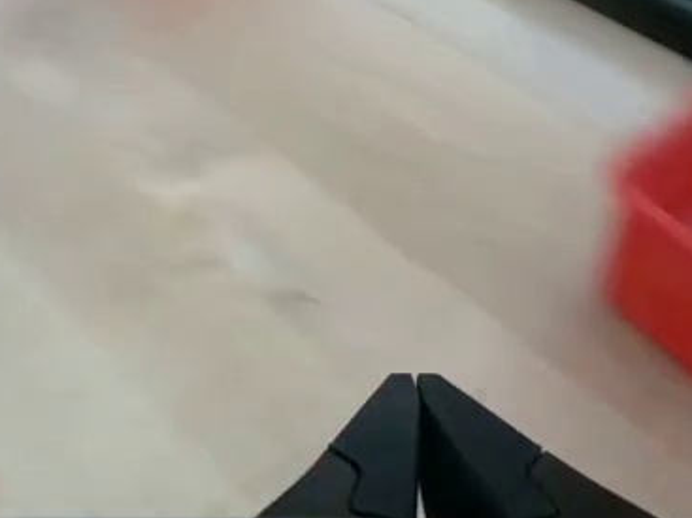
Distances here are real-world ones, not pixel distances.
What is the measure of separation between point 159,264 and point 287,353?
0.056 metres

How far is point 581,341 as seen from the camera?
7.53 inches

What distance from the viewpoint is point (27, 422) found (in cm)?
17.9

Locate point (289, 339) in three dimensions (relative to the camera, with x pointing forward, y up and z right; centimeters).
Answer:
(19.3, -2.6, -1.8)

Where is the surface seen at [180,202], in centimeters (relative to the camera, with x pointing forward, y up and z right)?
(22.4, 2.0, -6.0)

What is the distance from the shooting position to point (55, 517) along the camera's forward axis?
16.5 cm

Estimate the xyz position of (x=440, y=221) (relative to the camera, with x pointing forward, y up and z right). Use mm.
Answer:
(218, 13, 34)

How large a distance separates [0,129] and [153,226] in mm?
84

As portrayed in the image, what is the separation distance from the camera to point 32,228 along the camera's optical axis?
0.218 metres

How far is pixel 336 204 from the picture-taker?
0.223m

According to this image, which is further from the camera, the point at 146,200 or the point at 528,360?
the point at 146,200

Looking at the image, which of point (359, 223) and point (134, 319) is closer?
point (134, 319)

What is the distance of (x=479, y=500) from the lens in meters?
0.063

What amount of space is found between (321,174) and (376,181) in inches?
0.81

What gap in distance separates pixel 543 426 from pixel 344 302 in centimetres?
7.3

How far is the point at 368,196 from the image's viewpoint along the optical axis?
0.224 meters

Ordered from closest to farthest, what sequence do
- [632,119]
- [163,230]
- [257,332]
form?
[257,332] < [163,230] < [632,119]

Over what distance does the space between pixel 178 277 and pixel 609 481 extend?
0.486 feet

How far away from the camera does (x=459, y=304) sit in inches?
7.85

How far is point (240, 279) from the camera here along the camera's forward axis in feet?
0.674

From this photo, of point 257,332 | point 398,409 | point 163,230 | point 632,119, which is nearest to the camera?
point 398,409

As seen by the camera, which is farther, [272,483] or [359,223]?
[359,223]

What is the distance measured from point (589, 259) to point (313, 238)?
0.312 ft
